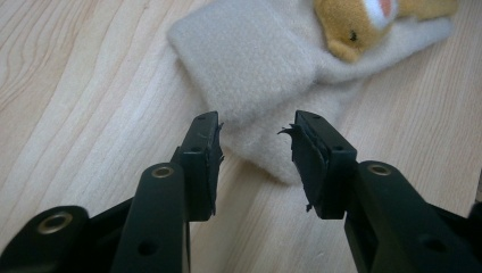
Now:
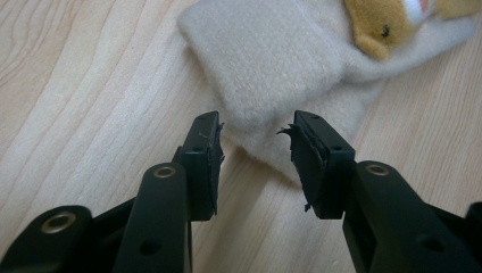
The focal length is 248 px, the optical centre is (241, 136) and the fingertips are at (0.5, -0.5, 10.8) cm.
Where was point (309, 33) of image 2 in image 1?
[284, 40]
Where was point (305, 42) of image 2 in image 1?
[279, 49]
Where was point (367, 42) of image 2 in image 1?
[336, 47]
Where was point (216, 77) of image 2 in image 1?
[200, 84]
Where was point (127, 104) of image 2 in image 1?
[124, 111]
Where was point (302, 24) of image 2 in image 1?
[278, 32]
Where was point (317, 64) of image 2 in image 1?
[291, 68]
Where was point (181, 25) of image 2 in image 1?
[170, 38]
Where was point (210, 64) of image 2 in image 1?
[194, 72]
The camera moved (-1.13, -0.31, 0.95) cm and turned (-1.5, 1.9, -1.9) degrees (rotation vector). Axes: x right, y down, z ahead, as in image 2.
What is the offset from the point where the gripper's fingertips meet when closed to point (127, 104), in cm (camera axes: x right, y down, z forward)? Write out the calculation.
Same point in image 1: (124, 111)
Lens distortion: small
Corrected for the turn = (124, 111) rotated by (1.5, -1.9, 1.9) degrees = (114, 100)
Shift in x = 114 − 127 = -13 px
Pixels from centre = 114 − 241 = -127 px
Depth = (focal length × move right − pixels from centre × move ahead) ÷ shift = (248 × (-1.13) − (-127) × 0.95) ÷ (-13) = (-280.24 − (-120.65)) ÷ (-13) = -159.59 ÷ (-13) = 12.3 cm
Right of the camera = (x − centre x) × depth ÷ focal length = (127 − 241) × 12.3 ÷ 248 = -5.7 cm
Down from the camera = (y − centre y) × depth ÷ focal length = (104 − 136) × 12.3 ÷ 248 = -1.6 cm
Offset = (right, down, depth) − fingertips = (-5.7, -1.6, 12.3) − (0.5, -0.5, 10.8) = (-6.2, -1.1, 1.5) cm
Between the fingers? no
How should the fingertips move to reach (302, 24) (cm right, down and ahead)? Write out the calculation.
Same point in image 1: (278, 32)
Lens distortion: small
Corrected for the turn = (278, 32) rotated by (1.5, -1.9, 1.9) degrees = (274, 26)
Shift in x = 274 − 302 = -28 px
Pixels from centre = 274 − 241 = 33 px
Depth = (focal length × move right − pixels from centre × move ahead) ÷ shift = (248 × (-1.13) − 33 × 0.95) ÷ (-28) = (-280.24 − 31.35) ÷ (-28) = -311.59 ÷ (-28) = 11.1 cm
Right of the camera = (x − centre x) × depth ÷ focal length = (302 − 241) × 11.1 ÷ 248 = 2.7 cm
Down from the camera = (y − centre y) × depth ÷ focal length = (24 − 136) × 11.1 ÷ 248 = -5.0 cm
Offset = (right, down, depth) − fingertips = (2.7, -5.0, 11.1) − (0.5, -0.5, 10.8) = (2.2, -4.5, 0.3) cm
Between the fingers? no
